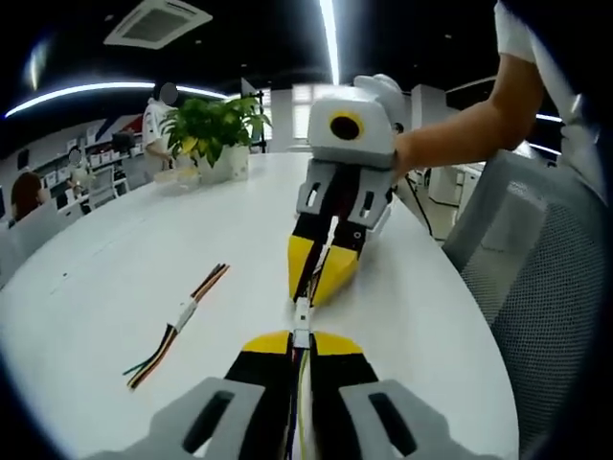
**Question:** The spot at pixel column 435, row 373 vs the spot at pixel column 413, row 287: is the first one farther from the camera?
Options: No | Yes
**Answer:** No

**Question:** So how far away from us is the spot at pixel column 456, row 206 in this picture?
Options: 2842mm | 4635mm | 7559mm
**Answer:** 2842mm

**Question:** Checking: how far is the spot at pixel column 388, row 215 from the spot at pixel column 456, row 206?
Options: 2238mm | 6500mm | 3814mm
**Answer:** 3814mm

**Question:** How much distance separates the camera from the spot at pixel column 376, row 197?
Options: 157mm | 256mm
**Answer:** 157mm

